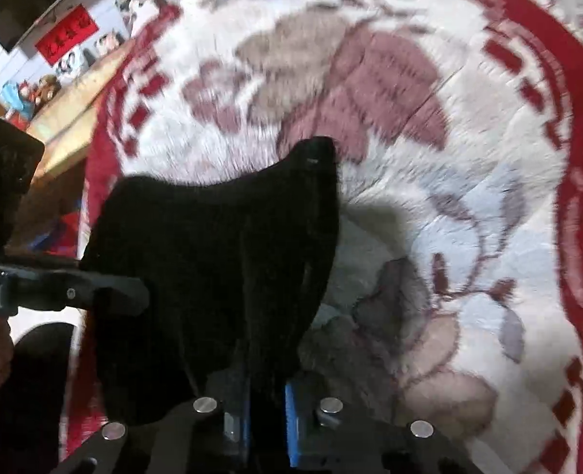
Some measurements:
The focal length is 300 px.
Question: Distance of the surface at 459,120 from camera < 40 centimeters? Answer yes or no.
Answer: yes

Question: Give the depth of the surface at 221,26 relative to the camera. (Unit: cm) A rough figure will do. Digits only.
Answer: 20

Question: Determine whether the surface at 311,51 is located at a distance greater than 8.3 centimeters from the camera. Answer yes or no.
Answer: yes

